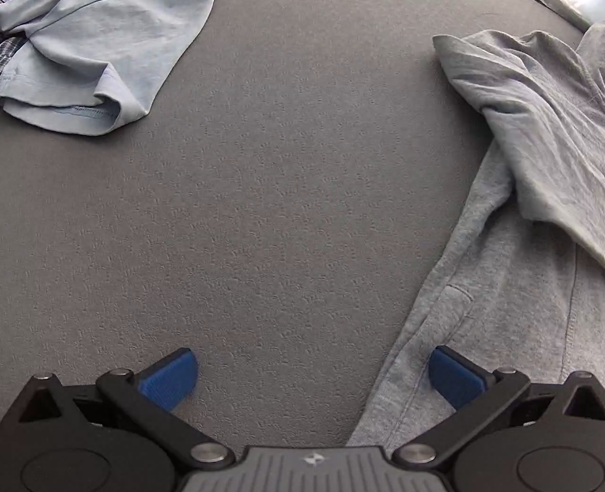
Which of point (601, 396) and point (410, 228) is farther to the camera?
point (410, 228)

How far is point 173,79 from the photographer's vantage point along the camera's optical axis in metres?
0.21

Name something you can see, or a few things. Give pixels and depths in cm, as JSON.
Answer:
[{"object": "grey zip hoodie", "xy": [564, 226], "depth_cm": 15.3}]

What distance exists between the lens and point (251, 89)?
206 millimetres

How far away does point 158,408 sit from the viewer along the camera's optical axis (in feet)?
0.24

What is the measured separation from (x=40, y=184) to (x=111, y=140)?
2.21 inches

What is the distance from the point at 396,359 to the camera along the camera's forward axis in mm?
147

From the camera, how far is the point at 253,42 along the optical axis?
225mm

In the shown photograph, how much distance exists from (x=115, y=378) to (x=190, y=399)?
64 millimetres

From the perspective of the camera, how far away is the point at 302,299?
0.16m

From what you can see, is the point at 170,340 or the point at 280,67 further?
the point at 280,67

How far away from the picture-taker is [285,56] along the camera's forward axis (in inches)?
8.66

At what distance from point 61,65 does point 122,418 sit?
27.0cm

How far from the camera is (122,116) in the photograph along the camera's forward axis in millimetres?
182

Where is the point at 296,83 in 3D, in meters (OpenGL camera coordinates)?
(-0.004, 0.103, -0.209)

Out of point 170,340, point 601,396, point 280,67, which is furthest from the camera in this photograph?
point 280,67

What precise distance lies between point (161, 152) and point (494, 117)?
20.2 centimetres

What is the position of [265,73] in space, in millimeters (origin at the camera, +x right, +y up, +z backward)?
(-25, 114, -212)
